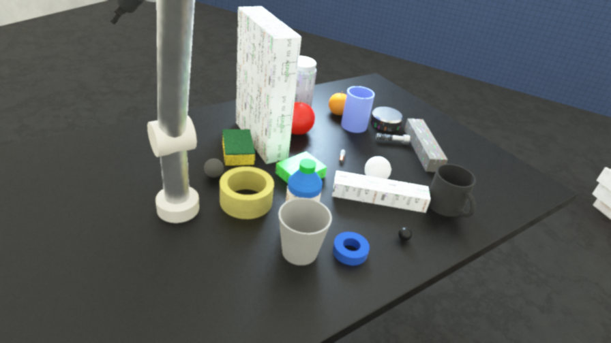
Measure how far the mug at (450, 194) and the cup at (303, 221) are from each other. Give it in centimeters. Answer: 31.3 cm
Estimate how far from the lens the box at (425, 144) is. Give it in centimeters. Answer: 103.8 cm
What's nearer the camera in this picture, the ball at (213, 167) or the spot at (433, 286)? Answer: The ball at (213, 167)
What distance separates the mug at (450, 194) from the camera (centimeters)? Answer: 85.5 cm
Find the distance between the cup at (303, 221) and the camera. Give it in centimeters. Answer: 76.3 cm
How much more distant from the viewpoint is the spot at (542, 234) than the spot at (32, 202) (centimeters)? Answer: 133.1 cm
